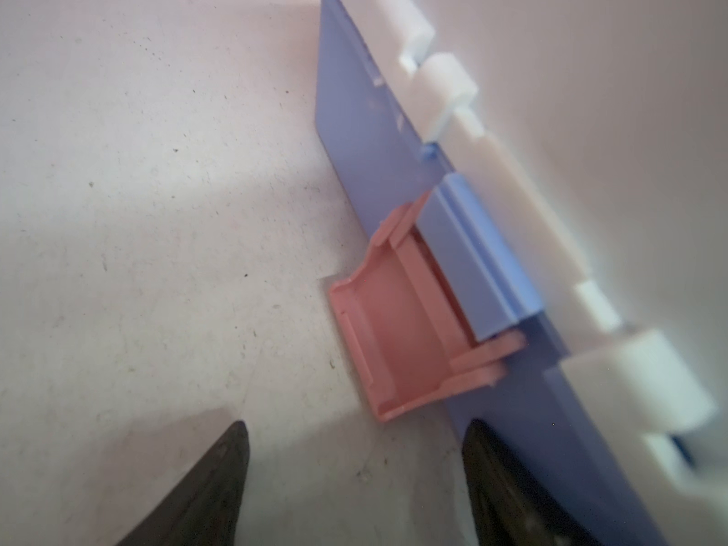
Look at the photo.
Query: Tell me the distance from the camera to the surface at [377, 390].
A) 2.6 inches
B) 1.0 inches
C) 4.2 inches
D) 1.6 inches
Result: C) 4.2 inches
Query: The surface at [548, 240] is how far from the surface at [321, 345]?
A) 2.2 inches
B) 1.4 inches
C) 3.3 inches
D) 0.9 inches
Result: C) 3.3 inches
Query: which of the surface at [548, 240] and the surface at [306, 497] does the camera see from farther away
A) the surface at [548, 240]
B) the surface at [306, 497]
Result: B) the surface at [306, 497]
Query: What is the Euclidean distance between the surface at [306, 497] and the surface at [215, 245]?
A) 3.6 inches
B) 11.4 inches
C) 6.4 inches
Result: A) 3.6 inches
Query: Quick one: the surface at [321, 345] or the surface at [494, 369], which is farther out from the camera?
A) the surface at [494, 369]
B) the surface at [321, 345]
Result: B) the surface at [321, 345]
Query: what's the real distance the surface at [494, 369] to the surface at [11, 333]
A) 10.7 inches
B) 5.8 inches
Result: B) 5.8 inches
